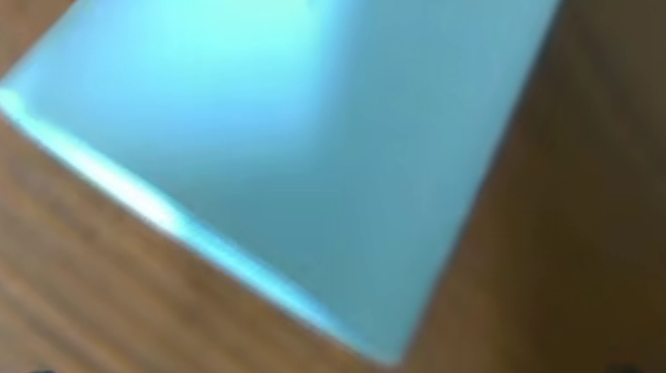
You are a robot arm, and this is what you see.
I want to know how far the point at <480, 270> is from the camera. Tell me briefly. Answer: It's roughly 20.5 cm from the lens.
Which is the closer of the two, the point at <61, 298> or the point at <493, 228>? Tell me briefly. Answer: The point at <61, 298>, by the look of it.
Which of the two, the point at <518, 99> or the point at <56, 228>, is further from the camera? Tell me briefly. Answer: The point at <518, 99>, I'd say.
